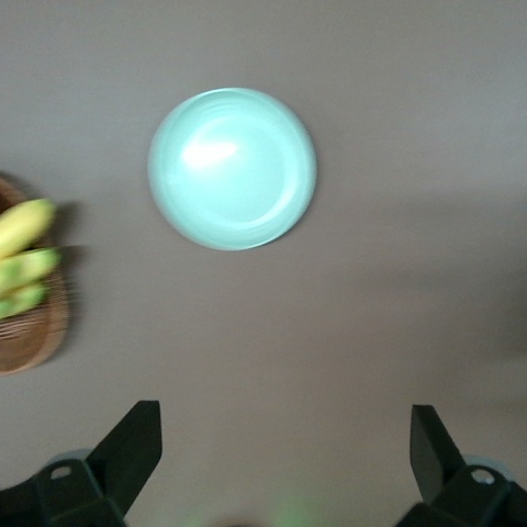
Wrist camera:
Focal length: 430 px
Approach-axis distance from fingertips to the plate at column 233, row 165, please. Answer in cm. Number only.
40.2

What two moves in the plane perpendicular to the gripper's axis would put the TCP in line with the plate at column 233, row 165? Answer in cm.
9.4 to the left and 16.1 up

